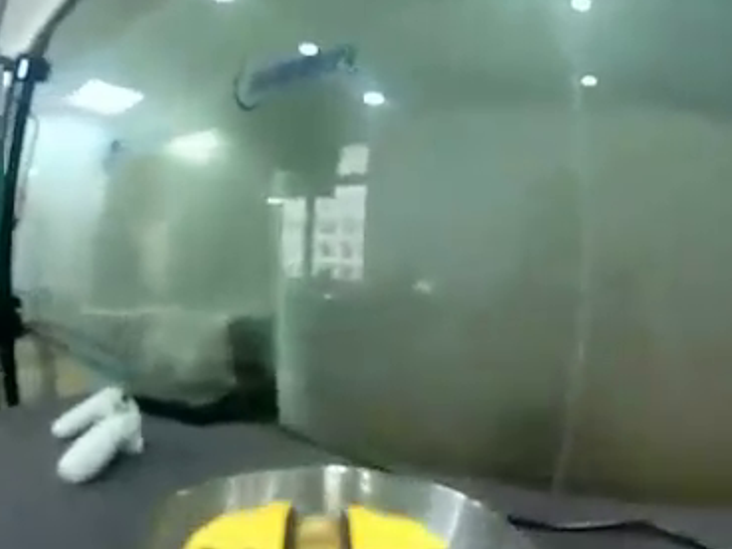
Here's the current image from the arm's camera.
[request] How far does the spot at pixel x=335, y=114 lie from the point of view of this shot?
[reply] 54.4 cm
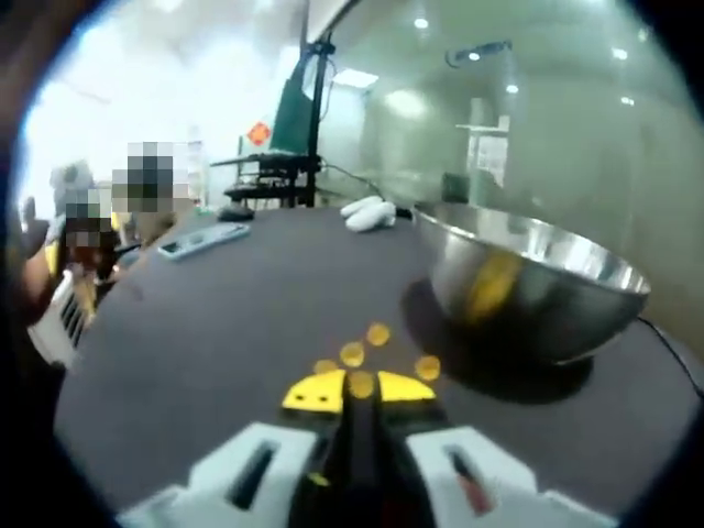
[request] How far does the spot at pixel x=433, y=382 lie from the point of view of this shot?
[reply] 12.1 cm
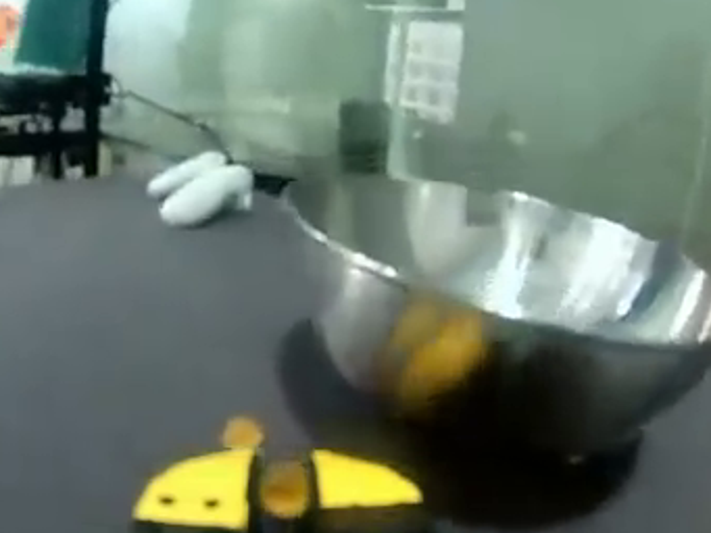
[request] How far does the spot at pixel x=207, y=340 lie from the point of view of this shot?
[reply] 22.4 cm
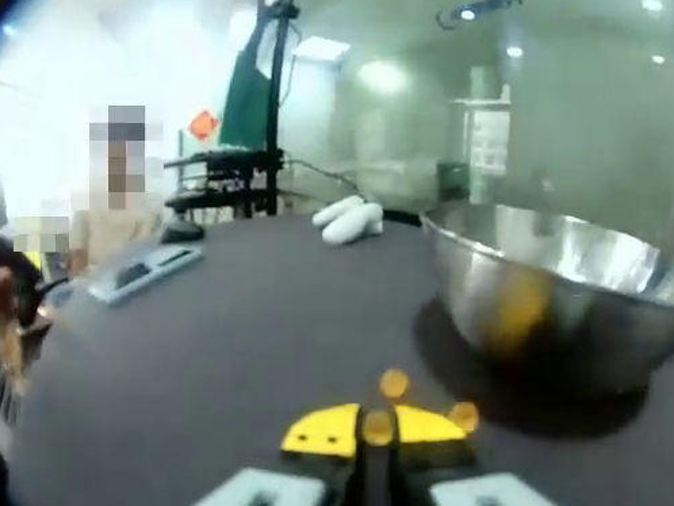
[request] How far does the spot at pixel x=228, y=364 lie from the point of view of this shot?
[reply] 16.2 cm
